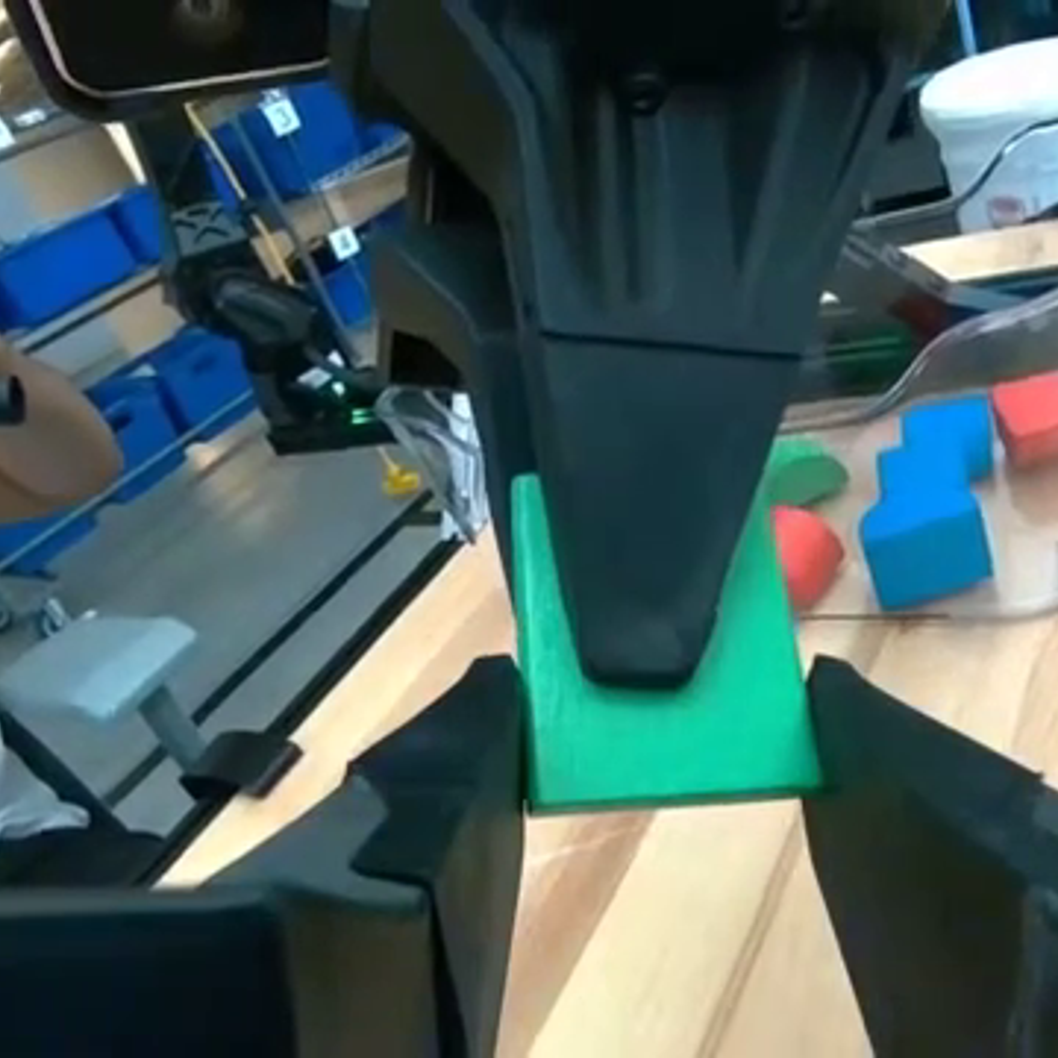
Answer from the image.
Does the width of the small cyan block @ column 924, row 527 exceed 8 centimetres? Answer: no
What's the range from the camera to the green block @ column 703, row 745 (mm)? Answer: about 94 millimetres
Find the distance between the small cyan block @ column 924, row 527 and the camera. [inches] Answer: about 11.9 inches
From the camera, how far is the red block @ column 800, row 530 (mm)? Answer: about 341 millimetres
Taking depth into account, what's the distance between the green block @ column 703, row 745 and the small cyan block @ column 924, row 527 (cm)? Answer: about 23.0 centimetres
